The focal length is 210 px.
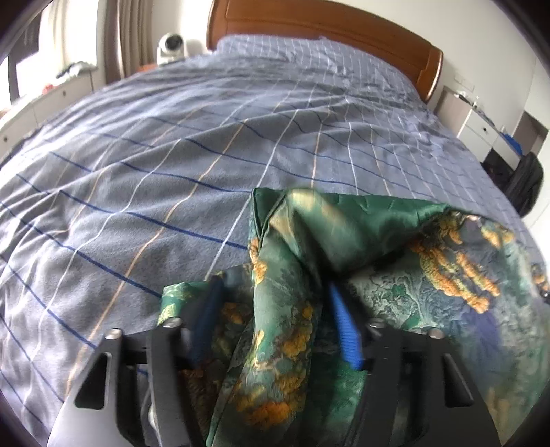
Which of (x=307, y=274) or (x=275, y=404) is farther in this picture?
(x=307, y=274)

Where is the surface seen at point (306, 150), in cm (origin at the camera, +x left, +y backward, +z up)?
(-3.8, -24.0, 9.4)

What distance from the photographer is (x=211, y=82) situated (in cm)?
38.3

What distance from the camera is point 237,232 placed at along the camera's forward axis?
15.0 centimetres

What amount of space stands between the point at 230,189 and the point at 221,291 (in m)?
0.095

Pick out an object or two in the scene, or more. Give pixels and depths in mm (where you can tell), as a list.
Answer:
- plaid bedspread (172, 165): 173 mm
- green floral garment (285, 309): 87 mm
- wooden headboard (326, 31)

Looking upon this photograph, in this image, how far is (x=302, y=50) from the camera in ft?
3.034

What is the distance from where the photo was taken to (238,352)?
9.5cm

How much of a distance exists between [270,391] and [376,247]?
0.296 ft

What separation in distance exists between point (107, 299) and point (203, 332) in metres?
0.079

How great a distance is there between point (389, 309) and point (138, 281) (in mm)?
152

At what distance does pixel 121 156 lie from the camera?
0.167 m

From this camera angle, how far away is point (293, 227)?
107 millimetres

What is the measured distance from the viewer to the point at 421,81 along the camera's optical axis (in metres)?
1.079

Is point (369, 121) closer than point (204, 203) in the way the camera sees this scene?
No

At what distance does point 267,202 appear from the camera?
12.4cm

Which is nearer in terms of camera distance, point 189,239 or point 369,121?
point 189,239

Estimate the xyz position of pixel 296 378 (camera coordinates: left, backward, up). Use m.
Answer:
(-0.009, -0.071, -0.061)
